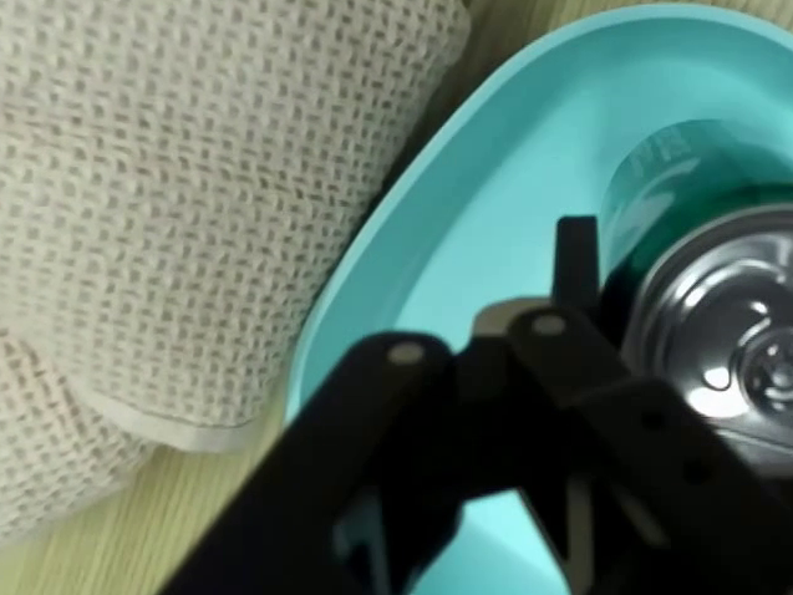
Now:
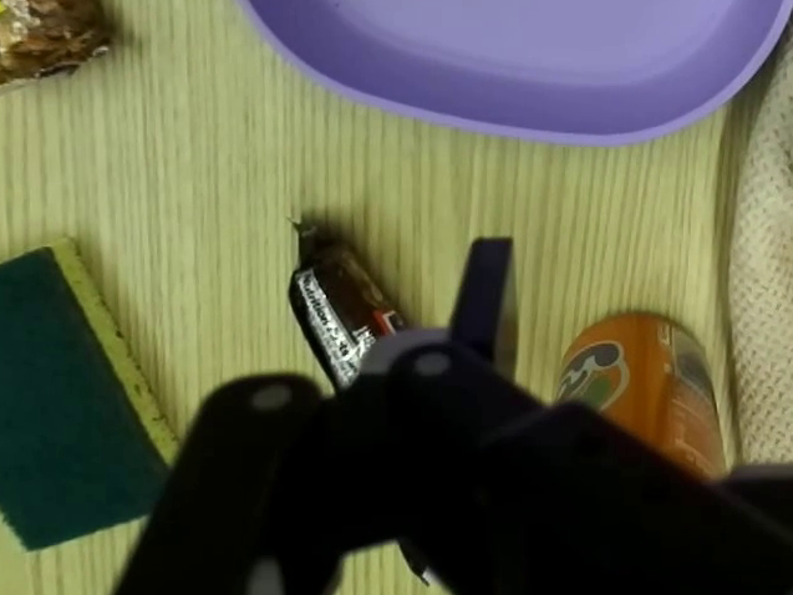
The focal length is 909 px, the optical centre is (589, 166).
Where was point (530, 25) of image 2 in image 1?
out of view
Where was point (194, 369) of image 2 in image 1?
out of view
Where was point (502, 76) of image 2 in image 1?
out of view
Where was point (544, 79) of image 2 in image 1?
out of view
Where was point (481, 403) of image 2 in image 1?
on the gripper
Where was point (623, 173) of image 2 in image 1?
out of view
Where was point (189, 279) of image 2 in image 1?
out of view
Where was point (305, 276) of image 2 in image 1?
out of view
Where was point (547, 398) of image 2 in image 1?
out of view
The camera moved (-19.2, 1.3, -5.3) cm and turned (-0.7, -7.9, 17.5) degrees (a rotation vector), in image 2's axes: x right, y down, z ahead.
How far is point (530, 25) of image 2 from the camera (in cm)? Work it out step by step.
Match in image 1: out of view, so can't triangulate
Depth ~ 31.1 cm
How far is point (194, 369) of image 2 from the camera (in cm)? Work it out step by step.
Match in image 1: out of view, so can't triangulate
Depth ~ 35.1 cm
